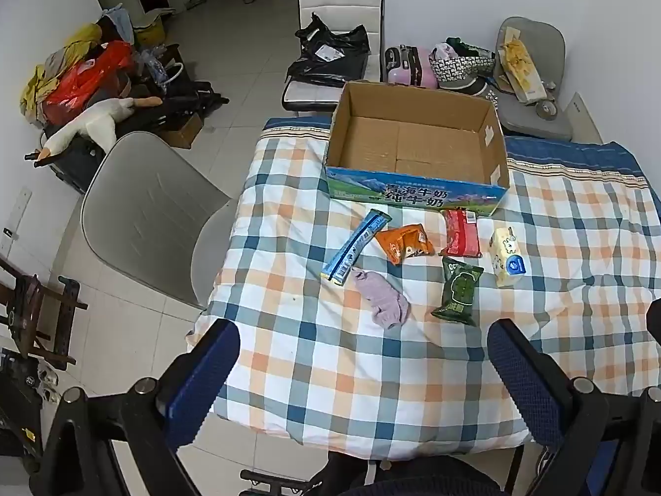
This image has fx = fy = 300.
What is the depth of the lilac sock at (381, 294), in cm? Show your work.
Real span ≈ 9.8 cm
Edges: (369, 270), (397, 325)
Apparent span = √((397 - 369)² + (325 - 270)²) = 62 px
Distance from the camera = focal length · real span / apparent span = 300 · 9.8 / 62 = 47.4 cm
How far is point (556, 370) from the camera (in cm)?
7.6
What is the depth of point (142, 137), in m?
0.615
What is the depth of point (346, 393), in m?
0.419
